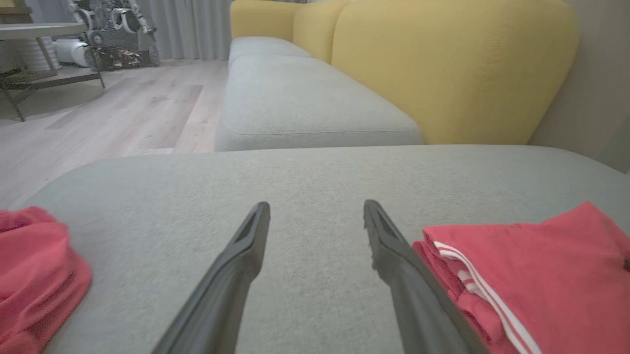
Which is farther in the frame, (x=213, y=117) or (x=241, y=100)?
(x=213, y=117)

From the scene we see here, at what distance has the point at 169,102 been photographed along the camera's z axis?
5.513 ft

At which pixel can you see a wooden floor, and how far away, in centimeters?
[112, 112], 144.7 centimeters

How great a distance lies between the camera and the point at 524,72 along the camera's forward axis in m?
0.556

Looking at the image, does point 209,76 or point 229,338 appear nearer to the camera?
point 229,338

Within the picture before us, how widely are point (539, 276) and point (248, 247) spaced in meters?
0.245

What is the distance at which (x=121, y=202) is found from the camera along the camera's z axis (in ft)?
0.897

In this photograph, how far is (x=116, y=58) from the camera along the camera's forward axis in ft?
7.786

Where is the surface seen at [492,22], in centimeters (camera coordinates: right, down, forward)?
(40.6, -38.0, 52.7)

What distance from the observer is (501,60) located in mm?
537

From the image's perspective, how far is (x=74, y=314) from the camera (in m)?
0.168

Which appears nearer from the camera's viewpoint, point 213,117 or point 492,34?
point 492,34

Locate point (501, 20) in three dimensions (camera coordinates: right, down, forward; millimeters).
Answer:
(418, -376, 515)

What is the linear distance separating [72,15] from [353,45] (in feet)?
10.548

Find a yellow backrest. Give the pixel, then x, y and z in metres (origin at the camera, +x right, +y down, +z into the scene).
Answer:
(442, 64), at (0.349, -0.341, 0.649)

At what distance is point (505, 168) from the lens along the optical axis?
0.392 m

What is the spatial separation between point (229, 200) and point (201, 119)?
1388 millimetres

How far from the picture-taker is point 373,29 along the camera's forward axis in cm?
98.6

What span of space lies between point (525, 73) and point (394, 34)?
45.7 centimetres
